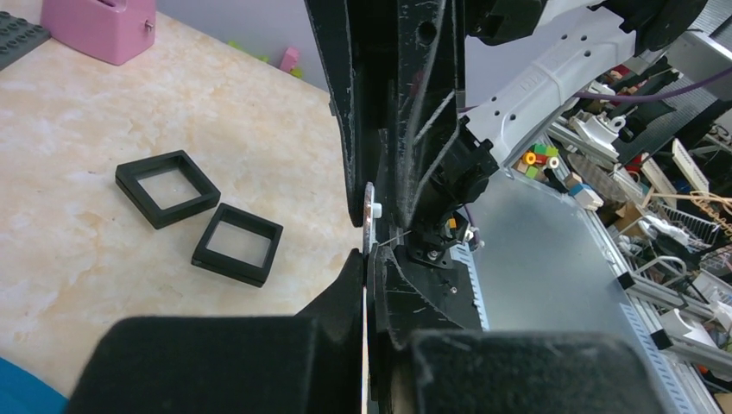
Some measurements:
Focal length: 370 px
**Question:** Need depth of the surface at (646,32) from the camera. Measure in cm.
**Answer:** About 39.3 cm

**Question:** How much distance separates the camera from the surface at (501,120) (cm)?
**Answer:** About 44.3 cm

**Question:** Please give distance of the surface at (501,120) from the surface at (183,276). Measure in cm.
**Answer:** About 38.0 cm

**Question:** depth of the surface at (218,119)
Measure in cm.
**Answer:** About 49.7 cm

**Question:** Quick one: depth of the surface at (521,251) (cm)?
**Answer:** About 64.0 cm

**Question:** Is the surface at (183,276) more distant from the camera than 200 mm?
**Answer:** Yes

